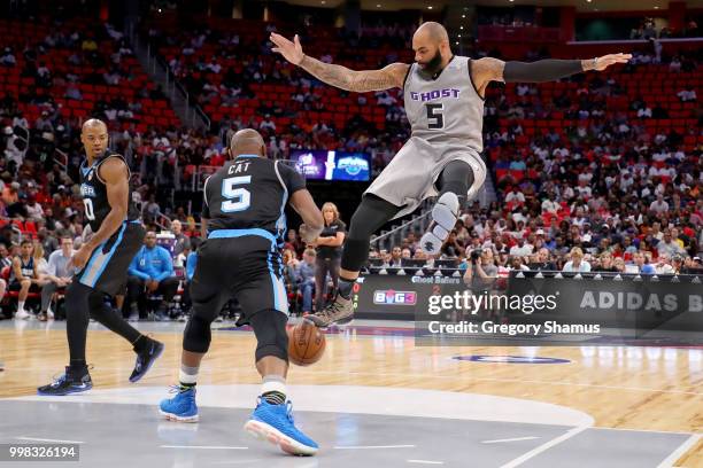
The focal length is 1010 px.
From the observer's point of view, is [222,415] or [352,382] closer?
[222,415]

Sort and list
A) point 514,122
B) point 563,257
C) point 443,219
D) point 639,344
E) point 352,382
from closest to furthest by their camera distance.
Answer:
point 443,219 < point 352,382 < point 639,344 < point 563,257 < point 514,122

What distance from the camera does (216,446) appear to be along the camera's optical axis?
521cm

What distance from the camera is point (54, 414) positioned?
617cm

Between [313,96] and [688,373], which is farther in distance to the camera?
[313,96]

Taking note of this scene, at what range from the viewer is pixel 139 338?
25.2ft

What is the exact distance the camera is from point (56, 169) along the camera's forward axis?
21.5 meters

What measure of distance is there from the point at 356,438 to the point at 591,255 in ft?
40.3

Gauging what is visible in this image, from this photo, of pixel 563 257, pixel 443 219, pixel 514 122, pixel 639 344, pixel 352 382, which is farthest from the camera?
pixel 514 122

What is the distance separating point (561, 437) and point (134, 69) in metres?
25.1

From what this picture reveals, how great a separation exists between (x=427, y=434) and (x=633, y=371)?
15.4 ft

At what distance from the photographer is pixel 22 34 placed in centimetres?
2823

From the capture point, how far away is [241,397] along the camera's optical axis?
23.7ft

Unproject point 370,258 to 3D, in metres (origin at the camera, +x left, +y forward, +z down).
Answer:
(-0.31, 16.52, 0.40)

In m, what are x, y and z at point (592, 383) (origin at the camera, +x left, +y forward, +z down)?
(-2.02, 8.52, 1.26)

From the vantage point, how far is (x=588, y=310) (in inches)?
572

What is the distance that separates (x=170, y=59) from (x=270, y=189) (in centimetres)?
2610

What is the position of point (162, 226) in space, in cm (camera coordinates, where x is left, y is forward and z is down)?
(388, 2081, -15)

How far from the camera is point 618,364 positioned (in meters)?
10.5

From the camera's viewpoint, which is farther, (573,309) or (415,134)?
(573,309)

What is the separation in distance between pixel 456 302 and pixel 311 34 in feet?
68.8

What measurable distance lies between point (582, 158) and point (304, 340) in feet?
72.3

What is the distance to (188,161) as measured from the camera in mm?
24031
